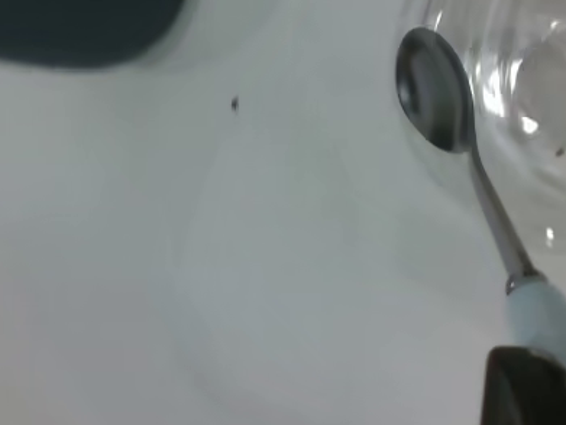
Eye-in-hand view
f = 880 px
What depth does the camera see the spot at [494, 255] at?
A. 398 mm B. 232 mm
B. 232 mm
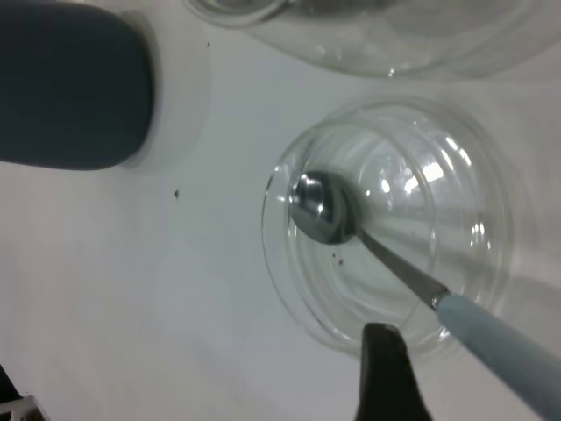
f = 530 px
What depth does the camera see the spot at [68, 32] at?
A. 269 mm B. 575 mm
A. 269 mm
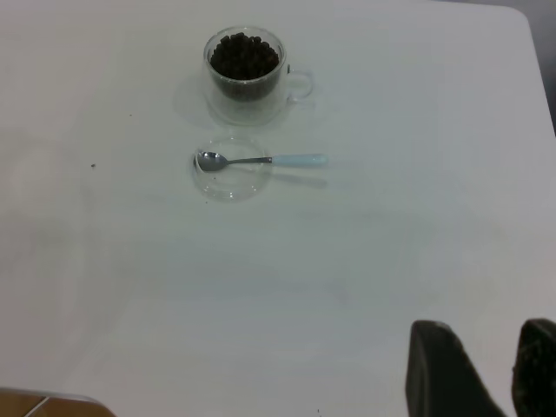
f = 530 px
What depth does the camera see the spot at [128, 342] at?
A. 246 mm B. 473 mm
B. 473 mm
